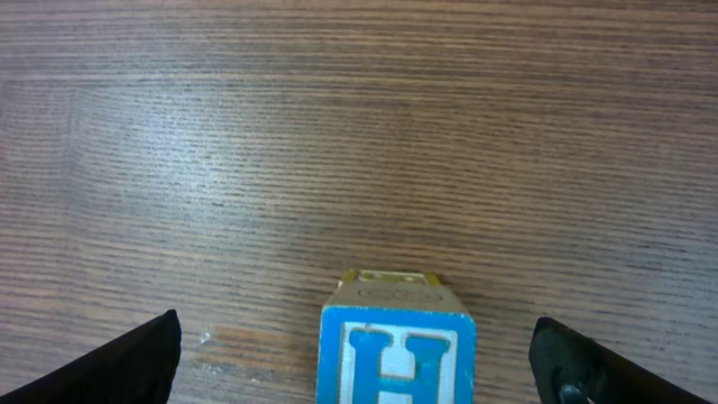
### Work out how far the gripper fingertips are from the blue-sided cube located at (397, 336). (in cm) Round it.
3 cm.

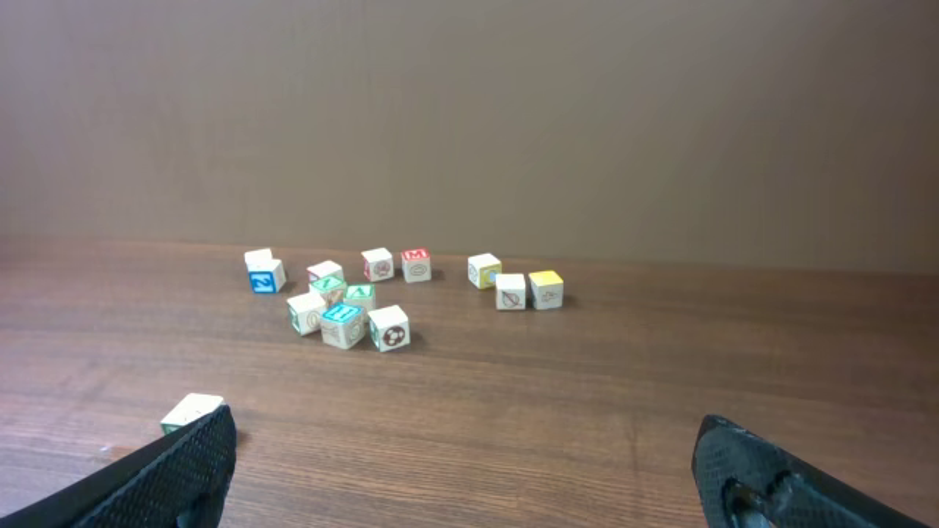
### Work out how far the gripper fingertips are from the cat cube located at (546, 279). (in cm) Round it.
42 cm.

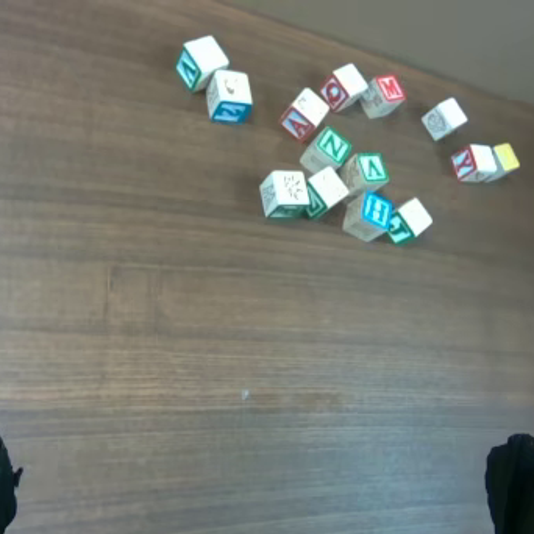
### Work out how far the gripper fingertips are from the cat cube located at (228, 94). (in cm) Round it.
38 cm.

